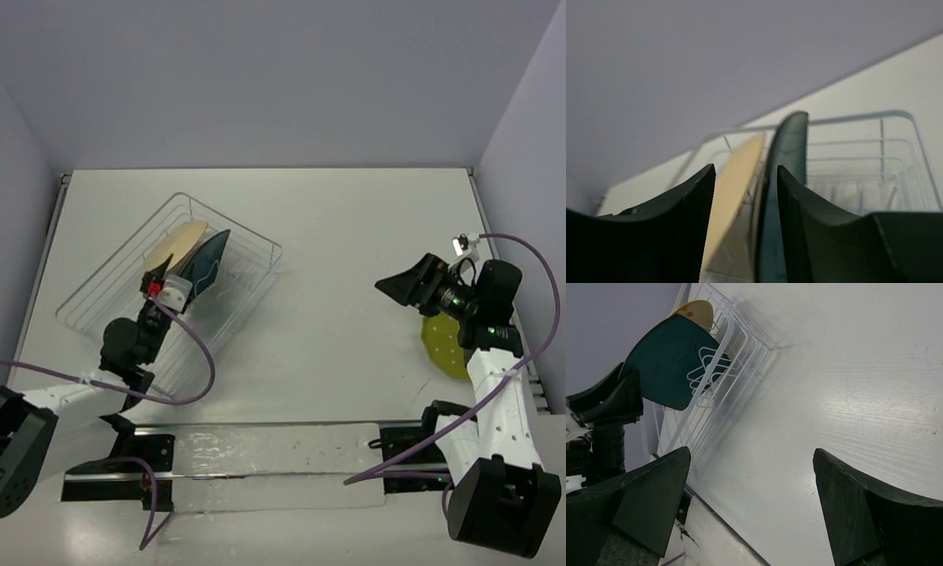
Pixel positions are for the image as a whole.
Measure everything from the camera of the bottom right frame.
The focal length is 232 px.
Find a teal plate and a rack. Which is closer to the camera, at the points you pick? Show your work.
Teal plate: at (666, 359), depth ≈ 43.1 cm
Rack: at (743, 342), depth ≈ 50.3 cm
Comparison: 43.1 < 50.3
Closer to the camera: teal plate
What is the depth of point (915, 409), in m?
0.237
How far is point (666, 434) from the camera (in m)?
0.805
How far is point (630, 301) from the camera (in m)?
0.787
